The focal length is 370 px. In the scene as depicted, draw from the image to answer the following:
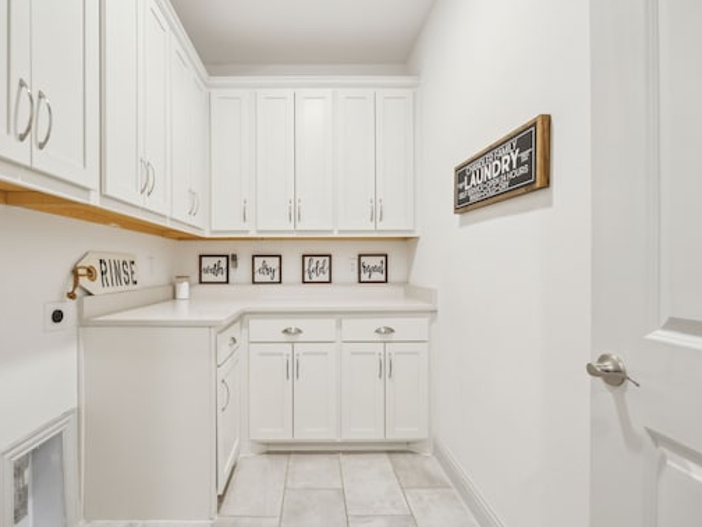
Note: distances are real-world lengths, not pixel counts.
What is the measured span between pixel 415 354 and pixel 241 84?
7.00ft

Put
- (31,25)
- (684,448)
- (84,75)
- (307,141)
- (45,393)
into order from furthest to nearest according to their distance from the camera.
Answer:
(307,141) > (45,393) > (84,75) > (31,25) > (684,448)

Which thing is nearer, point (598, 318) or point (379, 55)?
point (598, 318)

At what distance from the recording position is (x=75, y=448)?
1.52 meters

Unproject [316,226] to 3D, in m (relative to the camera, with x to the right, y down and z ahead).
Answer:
(-0.25, -0.26, 2.60)

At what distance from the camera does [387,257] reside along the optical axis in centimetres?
296

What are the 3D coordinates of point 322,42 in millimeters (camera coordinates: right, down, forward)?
(-214, -1556, 2646)

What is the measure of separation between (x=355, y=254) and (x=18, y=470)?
7.40 ft

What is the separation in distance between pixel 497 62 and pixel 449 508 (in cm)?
197

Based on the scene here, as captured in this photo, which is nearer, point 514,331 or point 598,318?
point 598,318

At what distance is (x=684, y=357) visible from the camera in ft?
2.24

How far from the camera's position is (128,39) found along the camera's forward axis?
4.54 ft

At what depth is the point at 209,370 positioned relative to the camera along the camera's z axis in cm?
163

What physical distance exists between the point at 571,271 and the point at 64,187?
1495 millimetres

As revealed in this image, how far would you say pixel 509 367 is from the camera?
1468 millimetres

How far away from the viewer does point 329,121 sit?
2582 millimetres

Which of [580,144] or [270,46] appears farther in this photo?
[270,46]

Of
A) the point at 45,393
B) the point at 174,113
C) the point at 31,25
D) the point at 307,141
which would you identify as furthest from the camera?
the point at 307,141

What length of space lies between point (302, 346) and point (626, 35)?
194 cm

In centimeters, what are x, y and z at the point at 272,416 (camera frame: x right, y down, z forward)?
(-48, 92, 222)

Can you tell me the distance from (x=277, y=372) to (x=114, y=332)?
960mm

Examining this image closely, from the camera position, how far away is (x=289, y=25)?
2432 millimetres

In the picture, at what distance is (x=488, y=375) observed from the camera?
164 centimetres
